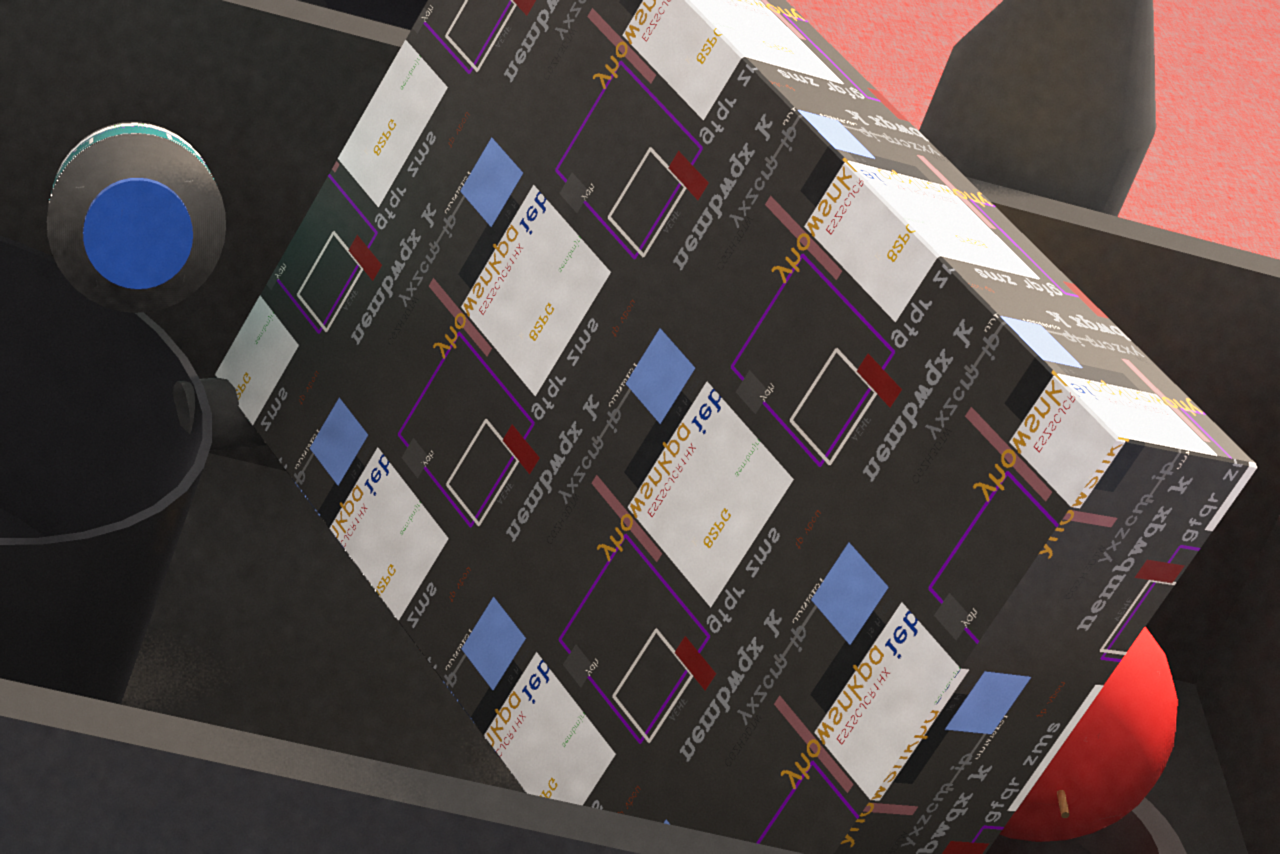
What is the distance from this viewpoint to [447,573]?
1044 mm

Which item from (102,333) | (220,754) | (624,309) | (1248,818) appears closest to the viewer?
(220,754)

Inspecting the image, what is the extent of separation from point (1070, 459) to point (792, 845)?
0.127 m

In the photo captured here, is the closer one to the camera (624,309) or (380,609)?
(624,309)

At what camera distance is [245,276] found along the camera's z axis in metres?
1.229

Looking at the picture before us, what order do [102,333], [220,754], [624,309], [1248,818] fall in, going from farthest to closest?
[1248,818] > [102,333] > [624,309] > [220,754]

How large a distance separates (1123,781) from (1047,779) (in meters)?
0.025

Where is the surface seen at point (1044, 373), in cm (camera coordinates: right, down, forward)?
(9.8, -1.3, 90.0)

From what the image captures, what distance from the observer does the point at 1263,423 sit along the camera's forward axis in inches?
50.65

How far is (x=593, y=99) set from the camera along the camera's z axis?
3.364 ft

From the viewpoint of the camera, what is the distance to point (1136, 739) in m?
1.152

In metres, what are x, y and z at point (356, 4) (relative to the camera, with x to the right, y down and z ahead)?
(-0.189, -0.281, 2.468)

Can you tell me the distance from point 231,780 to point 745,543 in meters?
0.171

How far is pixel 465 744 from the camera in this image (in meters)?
1.175

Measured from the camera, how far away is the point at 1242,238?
3.872 m

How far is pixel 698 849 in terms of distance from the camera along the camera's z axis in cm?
88.4

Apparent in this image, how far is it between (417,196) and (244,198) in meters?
0.155

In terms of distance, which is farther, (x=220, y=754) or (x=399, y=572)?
(x=399, y=572)

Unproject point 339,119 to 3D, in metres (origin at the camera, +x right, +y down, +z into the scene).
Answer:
(-0.097, -0.099, 1.200)

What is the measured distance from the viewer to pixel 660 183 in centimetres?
100.3

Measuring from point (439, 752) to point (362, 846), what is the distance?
0.979 feet

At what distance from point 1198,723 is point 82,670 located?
1.446ft
